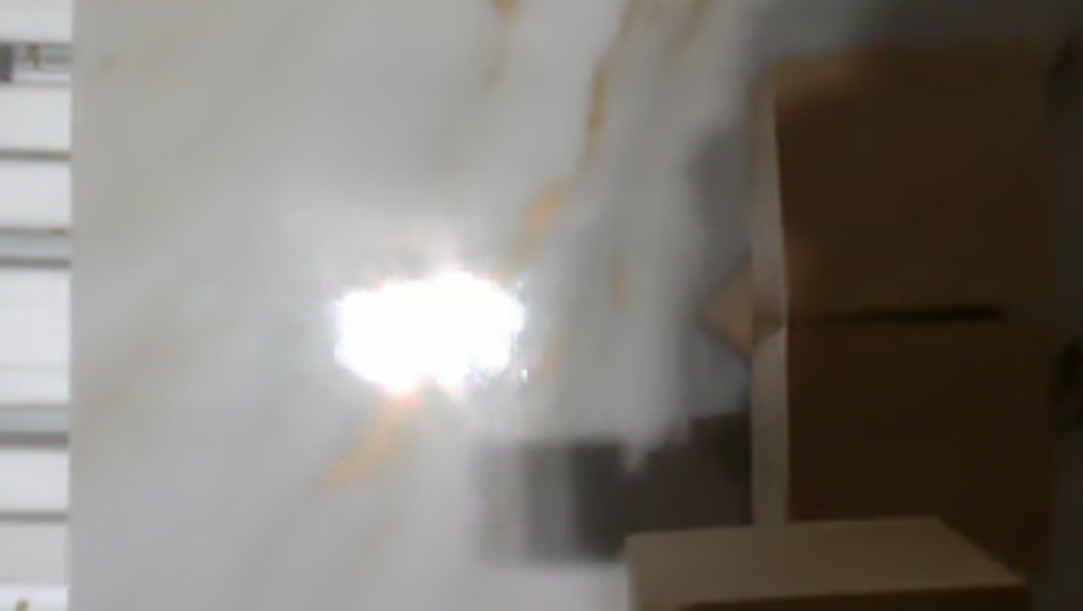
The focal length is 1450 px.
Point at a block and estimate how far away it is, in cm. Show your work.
Pixel: (901, 220)
Edge pixels: (889, 49), (906, 309)
Size in the image = sqrt((906 - 889)^2 + (309 - 49)^2) = 261 px
Real size ≈ 4.8 cm
Depth = focal length * real size / size in the image = 1450 * 4.8 / 261 = 26.7 cm
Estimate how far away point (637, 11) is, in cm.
36.6
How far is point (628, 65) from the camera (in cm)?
36.6
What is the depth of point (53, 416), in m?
0.37
